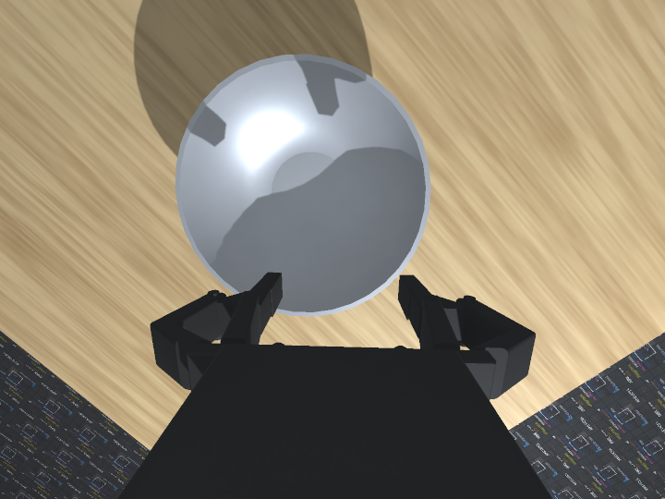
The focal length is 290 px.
Operator: What's the along-axis gap between the gripper tips and pixel [645, 183] (cm)? Answer in a sentence.
Robot: Ignoring sideways offset, pixel [645, 183] is ahead of the fingertips along the gripper's axis by 7.7 cm.
Operator: Compute the lateral displacement of the bowl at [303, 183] from the center of the fingertips. (in cm) Answer in a sentence.
Robot: The left/right displacement of the bowl relative to the tool tip is 2.9 cm to the left.
Operator: fingers -> pixel [525, 21]: lateral, vertical, depth (cm)? Answer in a sentence.
Robot: The gripper-frame move from the fingertips to pixel [525, 21] is 12.0 cm to the right, 15.4 cm up and 8.1 cm forward.
Operator: What's the hand-relative offset to pixel [296, 145] (cm)? Answer in a sentence.
Robot: The move that takes the tool tip to pixel [296, 145], in its own frame, is 3.3 cm to the left, 7.8 cm up and 8.0 cm forward.
Operator: How far is it, along the gripper's heading, from the fingertips to the bowl (cm)? Answer in a sentence.
Robot: The remaining forward travel before the fingers are even with the bowl is 8.0 cm.
Operator: With respect to the gripper, is pixel [645, 183] located on the left or on the right? Answer in a sentence.
Robot: Compared with the jaws, pixel [645, 183] is off to the right.
